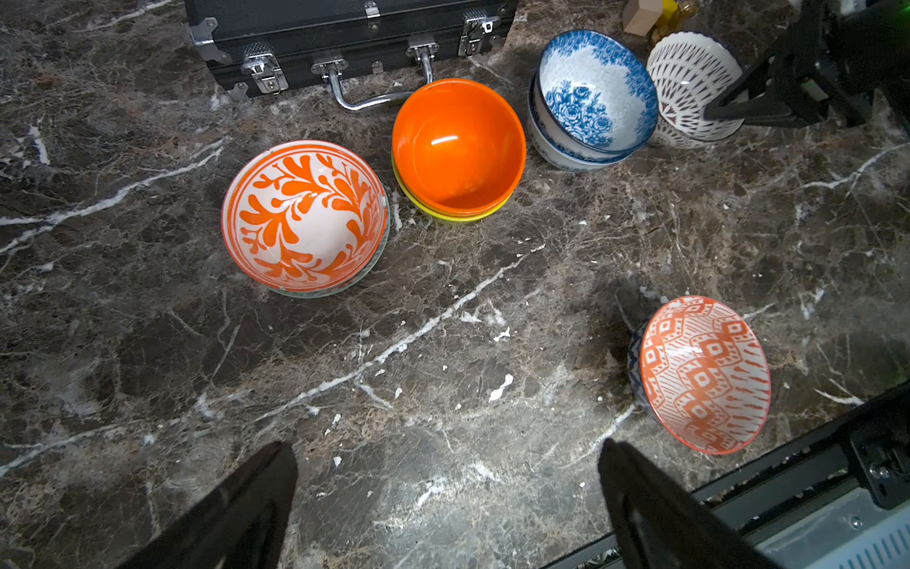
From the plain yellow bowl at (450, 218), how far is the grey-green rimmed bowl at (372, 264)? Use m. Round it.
~0.07m
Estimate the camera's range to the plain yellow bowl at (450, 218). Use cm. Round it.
Around 26cm.
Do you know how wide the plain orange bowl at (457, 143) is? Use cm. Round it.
I'd say 11cm.
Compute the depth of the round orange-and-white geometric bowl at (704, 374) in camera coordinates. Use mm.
296mm, roughly.
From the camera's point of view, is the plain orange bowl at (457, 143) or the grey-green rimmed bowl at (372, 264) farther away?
The plain orange bowl is the more distant one.
